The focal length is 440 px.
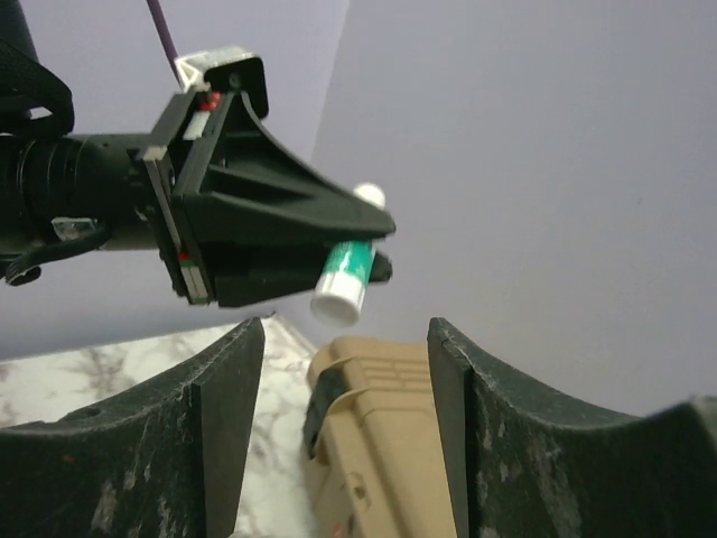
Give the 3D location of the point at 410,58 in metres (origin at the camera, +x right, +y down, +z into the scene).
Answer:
(0.078, -0.341, 0.699)

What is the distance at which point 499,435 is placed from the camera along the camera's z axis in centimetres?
7.0

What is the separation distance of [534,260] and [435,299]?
0.574ft

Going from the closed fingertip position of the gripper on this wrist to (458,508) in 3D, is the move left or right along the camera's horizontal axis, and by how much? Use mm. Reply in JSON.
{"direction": "right", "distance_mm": 28}

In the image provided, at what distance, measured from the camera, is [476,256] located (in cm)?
65.0

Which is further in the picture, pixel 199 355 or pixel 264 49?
pixel 264 49

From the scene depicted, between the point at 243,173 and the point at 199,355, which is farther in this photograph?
the point at 243,173

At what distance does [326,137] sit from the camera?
853 millimetres

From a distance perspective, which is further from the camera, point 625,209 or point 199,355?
point 625,209

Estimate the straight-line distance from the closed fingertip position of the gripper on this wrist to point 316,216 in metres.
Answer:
0.055

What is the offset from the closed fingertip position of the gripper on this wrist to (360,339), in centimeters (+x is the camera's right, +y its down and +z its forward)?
(0.3, 6.8, 42.9)

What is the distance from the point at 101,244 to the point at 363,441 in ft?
1.116

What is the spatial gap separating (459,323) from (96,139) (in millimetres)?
569

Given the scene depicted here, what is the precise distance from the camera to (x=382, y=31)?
73.4 centimetres

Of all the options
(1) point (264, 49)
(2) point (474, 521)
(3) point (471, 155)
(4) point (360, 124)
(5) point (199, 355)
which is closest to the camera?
(2) point (474, 521)

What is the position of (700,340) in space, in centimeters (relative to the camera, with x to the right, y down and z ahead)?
(36.7, 7.4, 47.0)

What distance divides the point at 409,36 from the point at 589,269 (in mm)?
454

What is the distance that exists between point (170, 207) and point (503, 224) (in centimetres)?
52.7

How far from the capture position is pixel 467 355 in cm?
10.7

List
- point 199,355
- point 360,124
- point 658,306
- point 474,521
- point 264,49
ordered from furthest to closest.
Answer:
point 360,124 > point 264,49 > point 658,306 > point 199,355 > point 474,521

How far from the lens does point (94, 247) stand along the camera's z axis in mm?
194

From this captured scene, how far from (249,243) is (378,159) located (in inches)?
24.37

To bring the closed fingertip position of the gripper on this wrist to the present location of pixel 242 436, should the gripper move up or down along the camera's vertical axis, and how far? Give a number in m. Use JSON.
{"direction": "down", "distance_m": 0.026}

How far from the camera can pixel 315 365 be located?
554 mm

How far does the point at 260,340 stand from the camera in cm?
14.1

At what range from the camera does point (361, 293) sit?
16.9cm

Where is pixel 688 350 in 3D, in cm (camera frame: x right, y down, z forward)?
(36.0, 8.6, 47.8)
